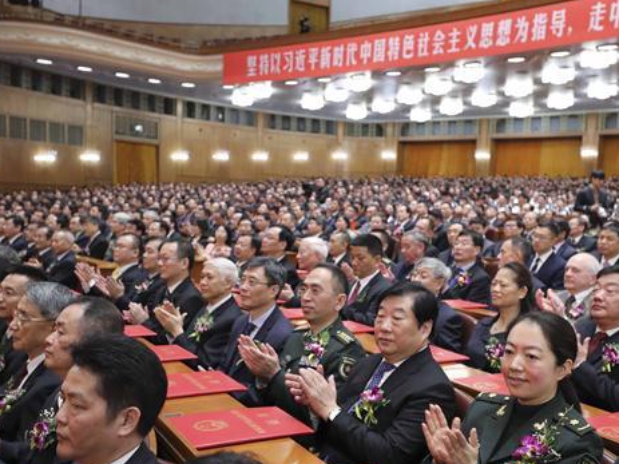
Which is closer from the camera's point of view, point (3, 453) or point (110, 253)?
point (3, 453)

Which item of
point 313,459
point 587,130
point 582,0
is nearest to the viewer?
point 313,459

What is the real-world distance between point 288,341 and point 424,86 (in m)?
12.5

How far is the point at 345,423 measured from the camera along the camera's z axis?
7.92 feet

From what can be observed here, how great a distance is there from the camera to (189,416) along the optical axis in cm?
253

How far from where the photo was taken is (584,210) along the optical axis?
1006cm

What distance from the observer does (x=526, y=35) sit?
36.3 ft

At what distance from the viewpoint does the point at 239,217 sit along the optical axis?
11693 millimetres

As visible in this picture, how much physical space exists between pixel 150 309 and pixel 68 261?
5.40 feet

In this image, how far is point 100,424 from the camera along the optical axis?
168 centimetres

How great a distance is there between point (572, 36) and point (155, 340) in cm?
863

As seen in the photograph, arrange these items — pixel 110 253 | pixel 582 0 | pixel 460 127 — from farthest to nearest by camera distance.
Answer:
pixel 460 127 → pixel 582 0 → pixel 110 253

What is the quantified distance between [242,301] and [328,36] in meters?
11.6

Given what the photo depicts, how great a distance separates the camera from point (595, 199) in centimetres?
1099

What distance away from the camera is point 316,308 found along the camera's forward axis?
10.9 feet

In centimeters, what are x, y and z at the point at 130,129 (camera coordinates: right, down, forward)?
(-570, -325, 2201)

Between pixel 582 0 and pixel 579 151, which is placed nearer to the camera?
pixel 582 0

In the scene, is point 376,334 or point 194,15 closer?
point 376,334

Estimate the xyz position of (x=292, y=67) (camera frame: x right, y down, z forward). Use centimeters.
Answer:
(-35, -358, 1498)

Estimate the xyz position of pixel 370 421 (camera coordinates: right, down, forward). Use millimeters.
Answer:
(240, 736, 2504)

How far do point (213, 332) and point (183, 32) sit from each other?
66.1ft

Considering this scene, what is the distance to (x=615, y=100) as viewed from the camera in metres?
19.0

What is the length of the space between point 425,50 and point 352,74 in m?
1.85
